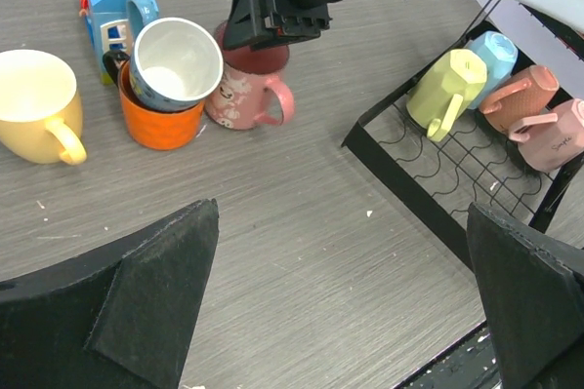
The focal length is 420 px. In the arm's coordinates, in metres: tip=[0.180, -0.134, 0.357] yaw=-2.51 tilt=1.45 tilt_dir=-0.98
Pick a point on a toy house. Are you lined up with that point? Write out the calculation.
Toy house: at (111, 14)
Going straight down, the gripper lands at: (223, 349)
Error right in the picture ≈ -0.174 m
Error up in the picture ≈ 0.294 m
Picture right, in the arm's axes = (cos(yaw), sin(yaw)) = (cos(-2.51), sin(-2.51)) = (-0.807, -0.590)
Picture up, in the arm's axes = (-sin(yaw), cos(yaw)) = (0.590, -0.807)
Move = error right × picture right + error up × picture up = -0.174 × (-0.807, -0.590) + 0.294 × (0.590, -0.807) = (0.314, -0.135) m
Goal = tip + move = (0.180, -0.134) + (0.314, -0.135) = (0.494, -0.269) m
Length of the move = √(0.314² + (-0.135)²) = 0.342 m
Lined up (within 0.02 m)? 0.342 ≥ 0.02, so no
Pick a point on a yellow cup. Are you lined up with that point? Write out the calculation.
Yellow cup: at (21, 87)
Going straight down, the gripper lands at: (223, 349)
Error right in the picture ≈ -0.225 m
Error up in the picture ≈ 0.198 m
Picture right, in the arm's axes = (cos(yaw), sin(yaw)) = (cos(-2.51), sin(-2.51)) = (-0.807, -0.590)
Picture up, in the arm's axes = (-sin(yaw), cos(yaw)) = (0.590, -0.807)
Move = error right × picture right + error up × picture up = -0.225 × (-0.807, -0.590) + 0.198 × (0.590, -0.807) = (0.298, -0.027) m
Goal = tip + move = (0.180, -0.134) + (0.298, -0.027) = (0.478, -0.161) m
Length of the move = √(0.298² + (-0.027)²) = 0.299 m
Lined up (within 0.02 m)? 0.299 ≥ 0.02, so no
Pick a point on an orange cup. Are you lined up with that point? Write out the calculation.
Orange cup: at (163, 131)
Going straight down, the gripper lands at: (223, 349)
Error right in the picture ≈ -0.103 m
Error up in the picture ≈ 0.207 m
Picture right, in the arm's axes = (cos(yaw), sin(yaw)) = (cos(-2.51), sin(-2.51)) = (-0.807, -0.590)
Picture up, in the arm's axes = (-sin(yaw), cos(yaw)) = (0.590, -0.807)
Move = error right × picture right + error up × picture up = -0.103 × (-0.807, -0.590) + 0.207 × (0.590, -0.807) = (0.205, -0.106) m
Goal = tip + move = (0.180, -0.134) + (0.205, -0.106) = (0.385, -0.240) m
Length of the move = √(0.205² + (-0.106)²) = 0.231 m
Lined up (within 0.02 m)? 0.231 ≥ 0.02, so no
